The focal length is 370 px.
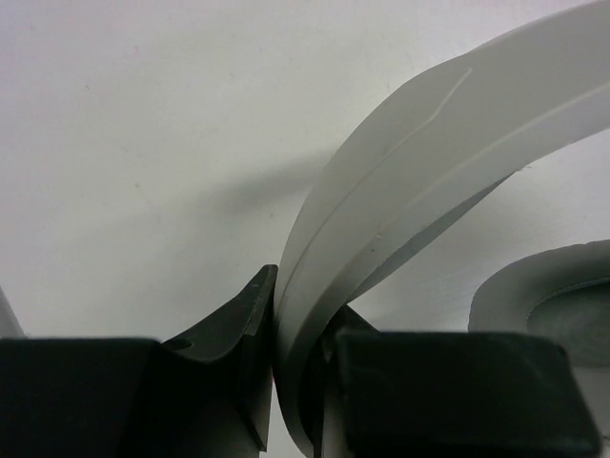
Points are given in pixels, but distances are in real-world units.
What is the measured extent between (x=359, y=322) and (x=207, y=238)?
261 millimetres

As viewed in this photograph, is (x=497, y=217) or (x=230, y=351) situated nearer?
(x=230, y=351)

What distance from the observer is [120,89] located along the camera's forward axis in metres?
0.311

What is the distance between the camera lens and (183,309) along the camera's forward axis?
0.346m

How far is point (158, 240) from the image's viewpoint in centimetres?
33.4

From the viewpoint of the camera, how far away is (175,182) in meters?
0.322

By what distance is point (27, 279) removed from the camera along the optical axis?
0.354 meters

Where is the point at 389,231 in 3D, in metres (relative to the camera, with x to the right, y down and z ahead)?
(0.016, -0.001, 0.073)

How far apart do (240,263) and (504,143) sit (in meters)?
0.288

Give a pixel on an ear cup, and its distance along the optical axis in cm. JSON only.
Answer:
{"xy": [557, 305], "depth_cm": 16.7}

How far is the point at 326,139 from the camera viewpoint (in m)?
0.304

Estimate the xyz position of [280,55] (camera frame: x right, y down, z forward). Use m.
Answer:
(-0.021, -0.141, 0.294)

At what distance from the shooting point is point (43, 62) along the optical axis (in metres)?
0.313

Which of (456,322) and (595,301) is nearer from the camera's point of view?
(595,301)

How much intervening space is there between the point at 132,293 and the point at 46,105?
18.1cm

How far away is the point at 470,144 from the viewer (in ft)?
0.217

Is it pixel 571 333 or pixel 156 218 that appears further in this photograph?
pixel 156 218

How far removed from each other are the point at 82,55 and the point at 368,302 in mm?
321
